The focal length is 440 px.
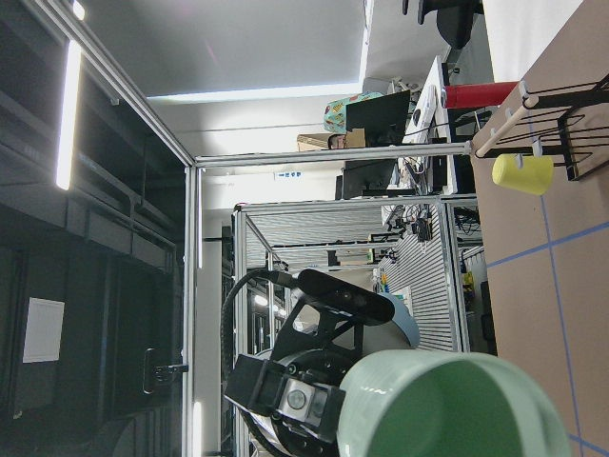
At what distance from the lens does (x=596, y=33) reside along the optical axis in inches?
29.81

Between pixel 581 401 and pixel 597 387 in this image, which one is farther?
pixel 581 401

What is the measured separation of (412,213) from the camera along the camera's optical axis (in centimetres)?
257.7

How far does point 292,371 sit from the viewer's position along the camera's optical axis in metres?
0.318

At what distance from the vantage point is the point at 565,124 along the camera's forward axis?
865mm

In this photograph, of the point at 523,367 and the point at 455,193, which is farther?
the point at 455,193

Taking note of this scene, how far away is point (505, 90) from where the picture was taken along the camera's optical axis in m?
1.241

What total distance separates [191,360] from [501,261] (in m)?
0.948

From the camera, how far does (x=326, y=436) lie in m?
0.200

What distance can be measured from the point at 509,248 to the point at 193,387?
0.985m

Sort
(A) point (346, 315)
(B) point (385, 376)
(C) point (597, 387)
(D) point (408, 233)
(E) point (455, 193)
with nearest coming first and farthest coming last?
(B) point (385, 376)
(A) point (346, 315)
(C) point (597, 387)
(E) point (455, 193)
(D) point (408, 233)

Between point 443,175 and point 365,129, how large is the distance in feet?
1.531

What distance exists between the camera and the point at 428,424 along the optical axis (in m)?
0.217

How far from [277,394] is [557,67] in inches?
37.02

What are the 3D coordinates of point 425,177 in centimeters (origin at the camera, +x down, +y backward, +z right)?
(-24.8, -220.7, 60.8)

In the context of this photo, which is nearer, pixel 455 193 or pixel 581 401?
pixel 581 401

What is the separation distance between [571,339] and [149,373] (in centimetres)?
111.4

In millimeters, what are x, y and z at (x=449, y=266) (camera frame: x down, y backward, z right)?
(172, -1922, 634)

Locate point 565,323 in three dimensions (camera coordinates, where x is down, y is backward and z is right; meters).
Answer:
(0.201, -0.913, 0.544)

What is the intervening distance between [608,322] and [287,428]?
732mm

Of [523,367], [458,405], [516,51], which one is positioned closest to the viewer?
[458,405]

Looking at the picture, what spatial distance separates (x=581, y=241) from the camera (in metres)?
0.837

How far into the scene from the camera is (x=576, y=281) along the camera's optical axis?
0.864 meters
